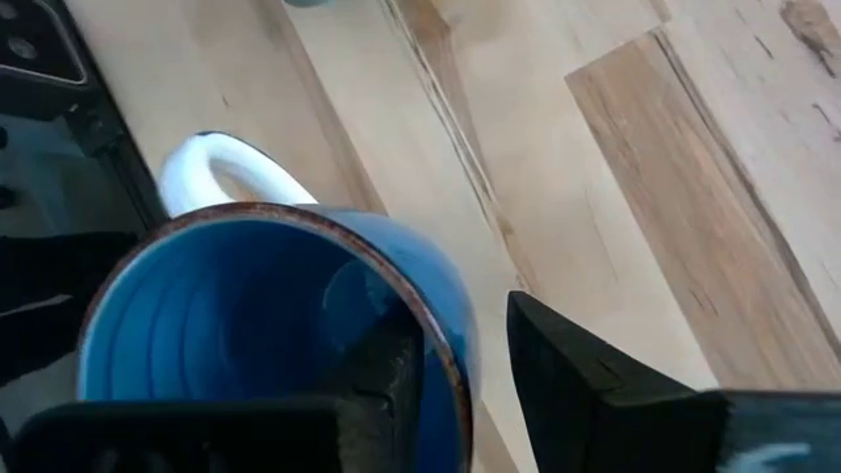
Question: left or right for the blue mug near [263, 327]
Answer: Left

Question: Report the blue mug near [263, 327]'s offset above or below the gripper's aim line in the gripper frame.
Answer: Down: 2.2 cm

Question: How deep is the blue mug near [263, 327] relative to the fingertips, in the gripper's pointing direction?
Answer: 2.7 cm

